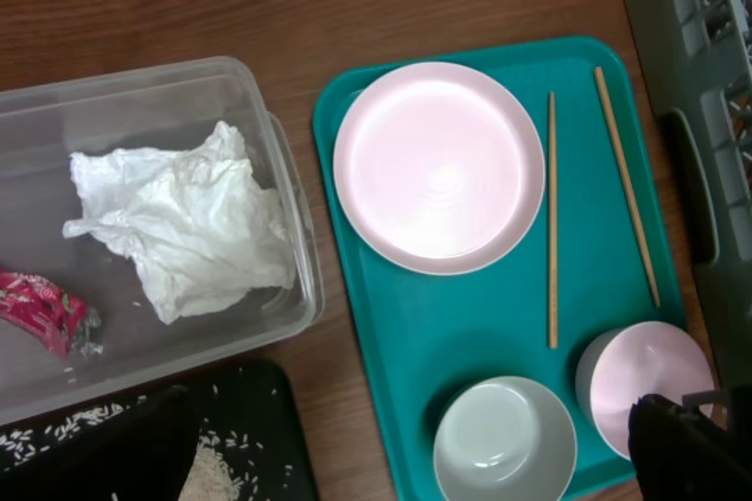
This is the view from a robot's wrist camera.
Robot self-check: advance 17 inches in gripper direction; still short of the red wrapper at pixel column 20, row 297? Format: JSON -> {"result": false}
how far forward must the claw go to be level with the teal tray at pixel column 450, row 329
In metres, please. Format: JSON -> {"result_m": 0.263}
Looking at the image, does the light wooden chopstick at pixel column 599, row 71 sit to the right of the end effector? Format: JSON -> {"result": true}
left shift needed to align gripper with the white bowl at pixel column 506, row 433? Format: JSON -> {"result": false}
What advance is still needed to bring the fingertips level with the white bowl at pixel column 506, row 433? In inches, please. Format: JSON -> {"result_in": 8.6}
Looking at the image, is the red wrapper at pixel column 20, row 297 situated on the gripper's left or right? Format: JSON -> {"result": "left"}
